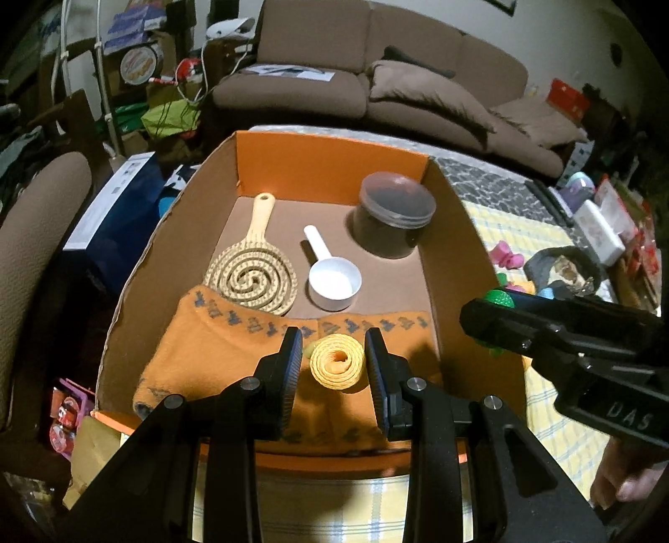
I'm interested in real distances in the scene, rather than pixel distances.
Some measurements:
(1) For the log: distance between the spot at [203, 306] and the spot at [271, 53]?
Solution: 148.4 cm
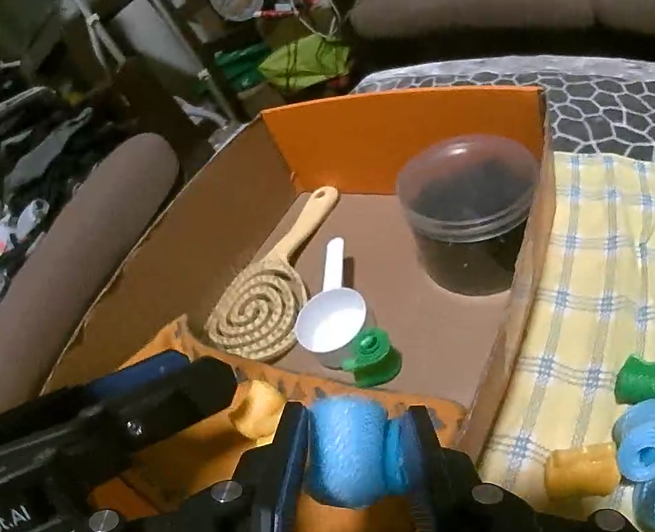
(2) For the log: distance between the spot at [74, 173] and the spot at [232, 21]?
Solution: 101.9 cm
